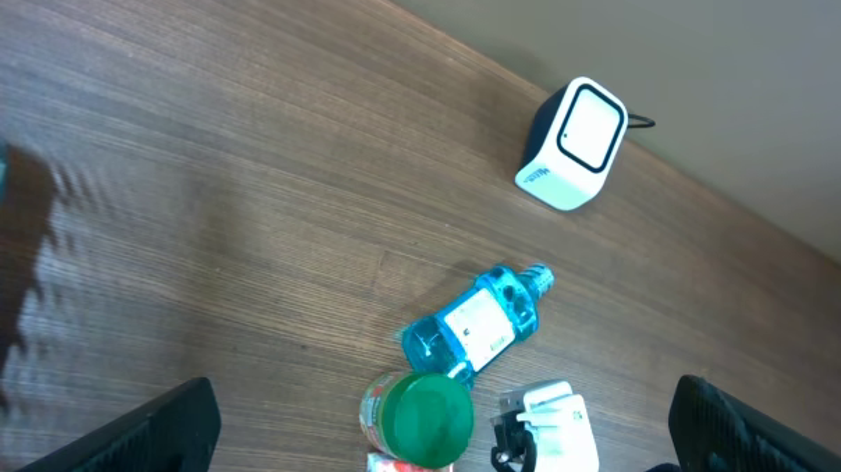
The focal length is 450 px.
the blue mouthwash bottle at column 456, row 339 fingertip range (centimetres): 31.4
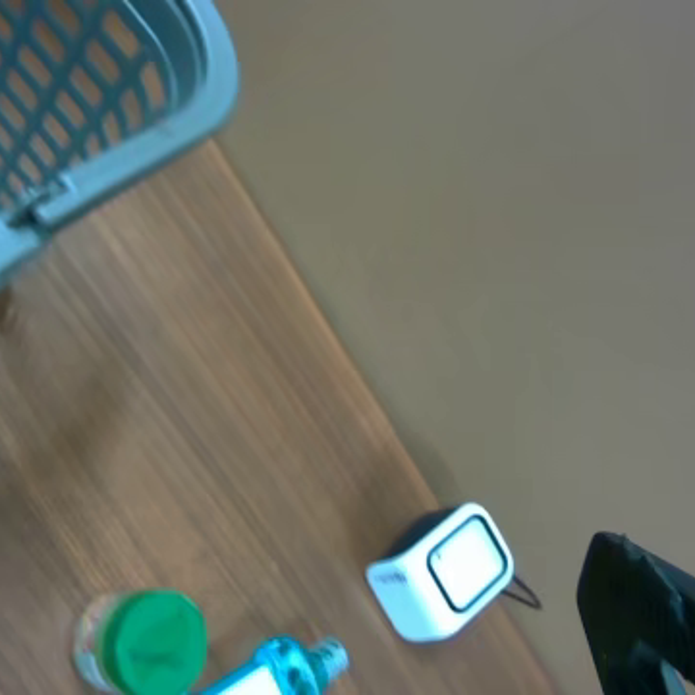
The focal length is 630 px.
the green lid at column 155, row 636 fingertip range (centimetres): 35.2
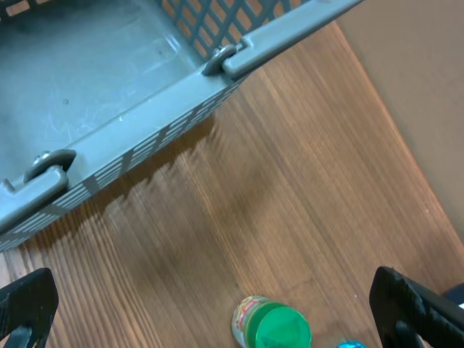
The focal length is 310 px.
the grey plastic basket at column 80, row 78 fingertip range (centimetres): 37.3
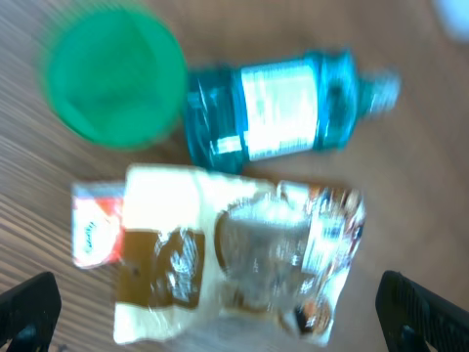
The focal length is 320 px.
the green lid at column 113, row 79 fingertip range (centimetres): 10.7
